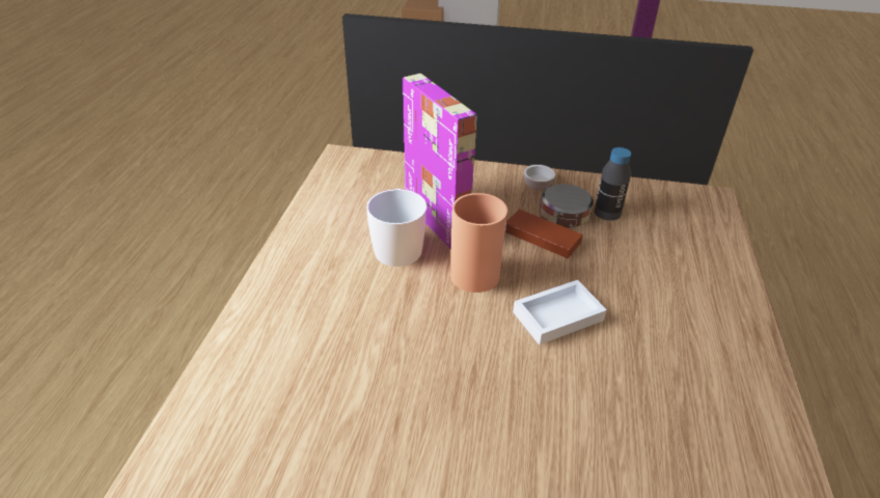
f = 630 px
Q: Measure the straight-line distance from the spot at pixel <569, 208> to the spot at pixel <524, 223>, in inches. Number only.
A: 3.1
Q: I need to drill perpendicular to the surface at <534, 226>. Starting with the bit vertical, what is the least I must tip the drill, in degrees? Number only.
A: 0
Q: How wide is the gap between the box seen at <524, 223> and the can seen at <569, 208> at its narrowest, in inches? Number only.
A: 0.6
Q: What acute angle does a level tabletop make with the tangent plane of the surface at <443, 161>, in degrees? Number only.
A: 90
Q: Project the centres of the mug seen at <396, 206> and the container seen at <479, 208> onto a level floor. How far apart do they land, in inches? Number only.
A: 5.1
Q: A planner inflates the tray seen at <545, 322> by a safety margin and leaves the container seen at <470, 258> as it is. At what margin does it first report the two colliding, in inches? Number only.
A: 2.1
